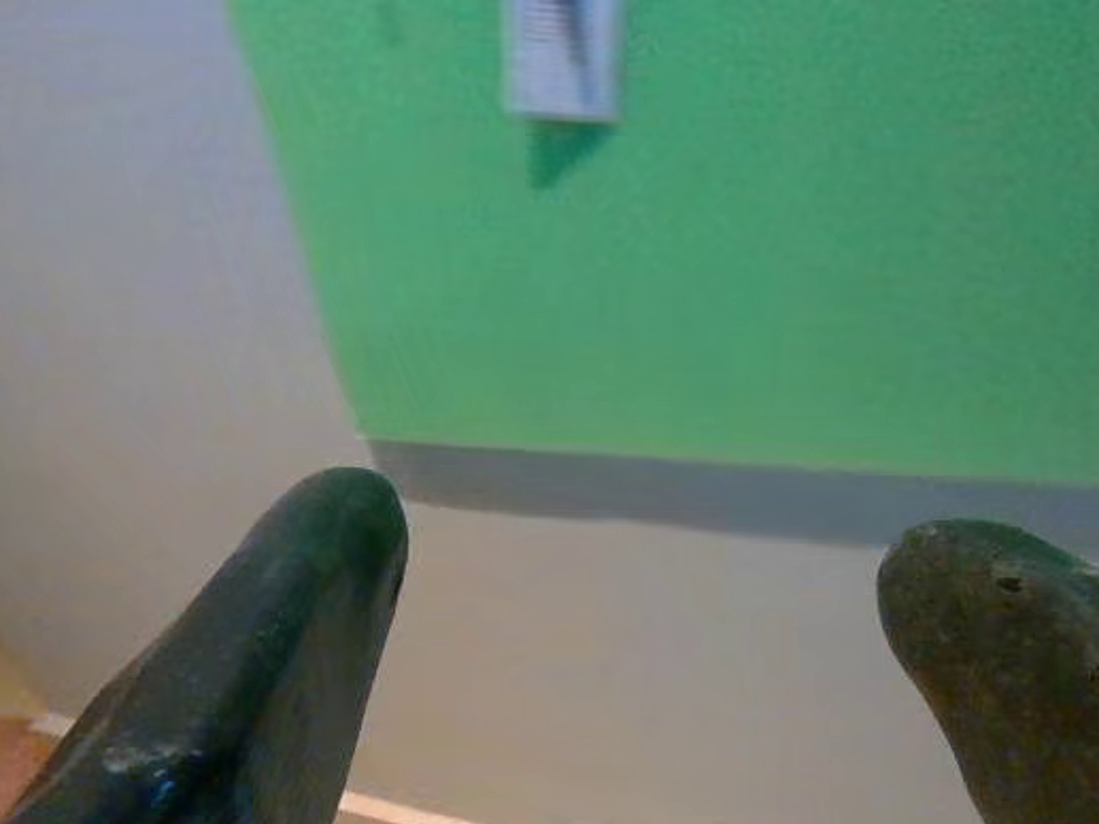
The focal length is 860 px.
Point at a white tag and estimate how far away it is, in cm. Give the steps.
Pixel: (562, 43)
Endpoints: (506, 60), (619, 60)
Size in pixels = 619 - 506 = 113 px
Physical size ≈ 4.8 cm
Distance = focal length × physical size / size in pixels = 860 × 4.8 / 113 = 36.5 cm
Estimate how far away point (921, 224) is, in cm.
33.9
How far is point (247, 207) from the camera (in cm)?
45.1
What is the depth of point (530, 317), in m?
0.424
